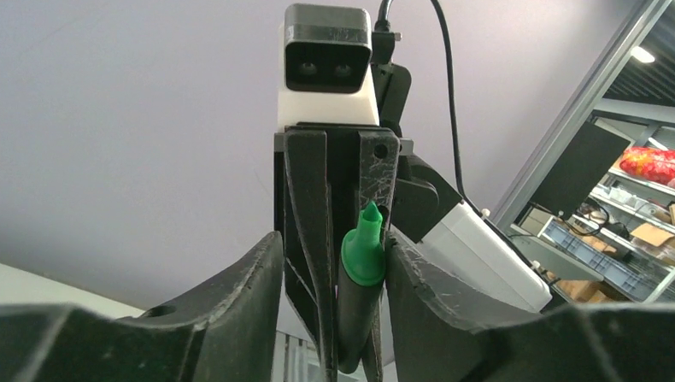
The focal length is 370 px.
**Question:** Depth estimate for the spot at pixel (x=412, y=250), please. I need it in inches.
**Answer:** Maybe 4.7 in.

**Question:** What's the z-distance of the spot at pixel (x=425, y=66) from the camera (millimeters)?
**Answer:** Somewhere near 625 mm.

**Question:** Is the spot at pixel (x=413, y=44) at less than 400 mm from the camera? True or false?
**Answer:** False.

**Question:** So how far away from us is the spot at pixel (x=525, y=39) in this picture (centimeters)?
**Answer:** It's roughly 63.1 cm from the lens.

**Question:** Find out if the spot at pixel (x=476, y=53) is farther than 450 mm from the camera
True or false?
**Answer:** True.

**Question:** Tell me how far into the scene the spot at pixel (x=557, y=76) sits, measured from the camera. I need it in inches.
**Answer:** Maybe 26.0 in.

